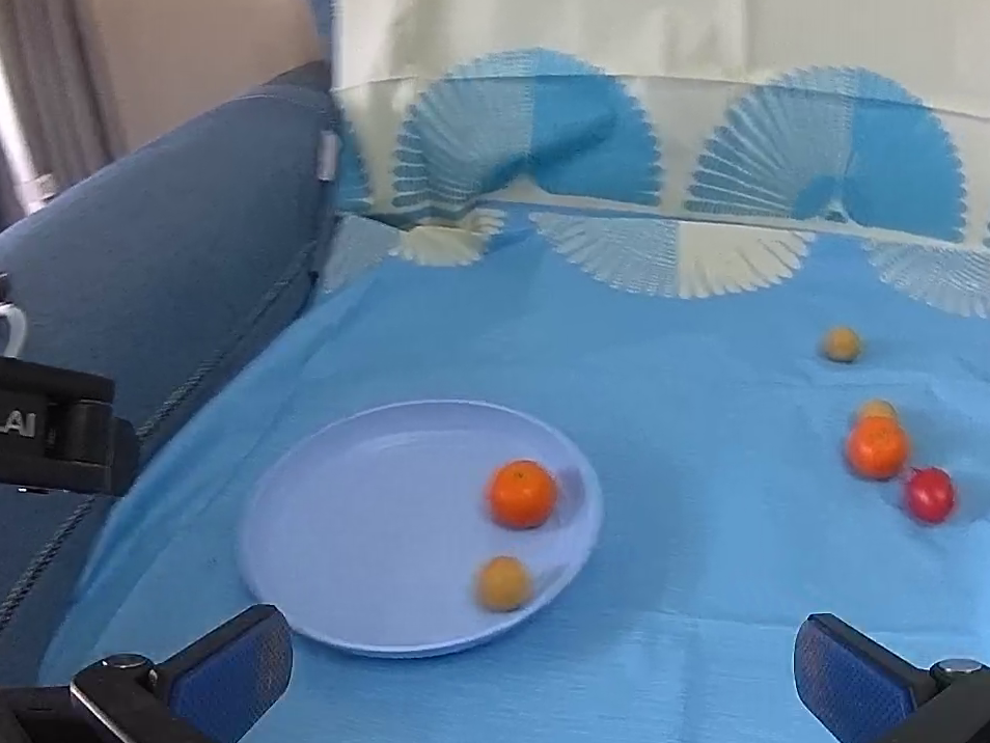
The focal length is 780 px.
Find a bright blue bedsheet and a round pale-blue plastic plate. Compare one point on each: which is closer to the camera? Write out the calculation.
Bright blue bedsheet: at (709, 621), depth ≈ 36.6 cm
Round pale-blue plastic plate: at (366, 527), depth ≈ 42.6 cm
Depths: 36.6 < 42.6
Answer: bright blue bedsheet
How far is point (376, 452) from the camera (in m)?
0.471
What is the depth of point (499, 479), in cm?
41.9
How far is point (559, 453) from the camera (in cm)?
44.4
